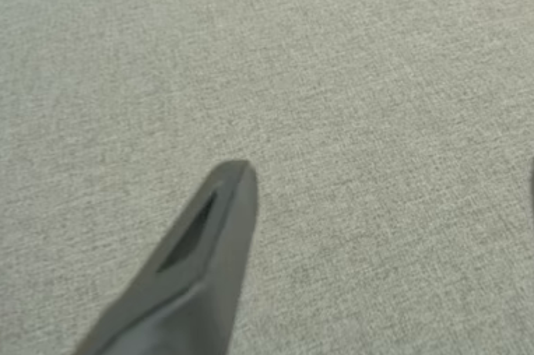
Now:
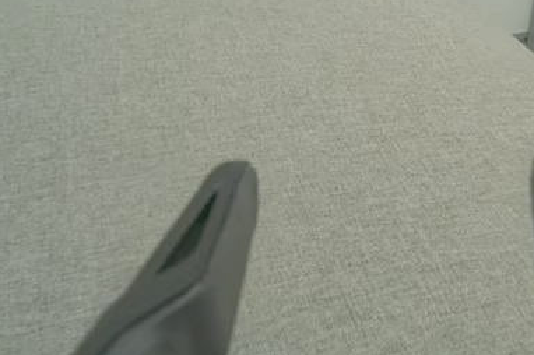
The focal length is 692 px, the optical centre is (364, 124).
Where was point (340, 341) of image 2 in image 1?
[499, 255]
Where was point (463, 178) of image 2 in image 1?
out of view
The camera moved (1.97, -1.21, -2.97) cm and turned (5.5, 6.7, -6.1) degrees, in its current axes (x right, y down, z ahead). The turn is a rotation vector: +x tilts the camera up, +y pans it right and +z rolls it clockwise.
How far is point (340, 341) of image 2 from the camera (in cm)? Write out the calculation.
Match in image 1: (499, 255)
Lens distortion: small
Corrected for the turn = (499, 255) rotated by (-5.5, -6.7, 6.1) degrees = (401, 332)
Parallax in x = 401 - 340 = 61 px
Pixels from centre = 401 - 364 = 37 px
Depth = (focal length * move right - pixels from centre * move ahead) / parallax = (692 * 1.97 - 37 * (-2.97)) / 61 = (1363.24 - (-109.89)) / 61 = 1473.13 / 61 = 24.1 cm
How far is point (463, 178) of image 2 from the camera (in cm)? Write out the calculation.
Match in image 1: out of view, so can't triangulate
Depth: about 31.7 cm
